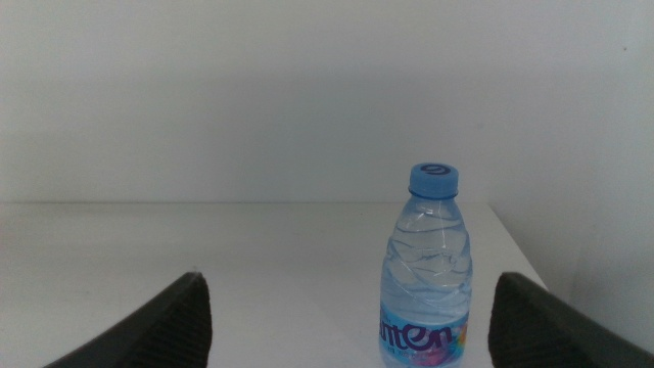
Question: How far into the scene is the spot at pixel (x=313, y=105), counting from the camera?
[A] 37 cm
[B] 155 cm
[C] 96 cm
[D] 59 cm
Answer: [D] 59 cm

Question: So how far away from us is the spot at pixel (x=278, y=146) in this picture?
[A] 62 cm
[B] 256 cm
[C] 126 cm
[D] 30 cm
Answer: [A] 62 cm

Question: Which has more distance from the camera: the spot at pixel (x=431, y=330) or the spot at pixel (x=243, y=241)?
[A] the spot at pixel (x=243, y=241)
[B] the spot at pixel (x=431, y=330)
Answer: [A] the spot at pixel (x=243, y=241)

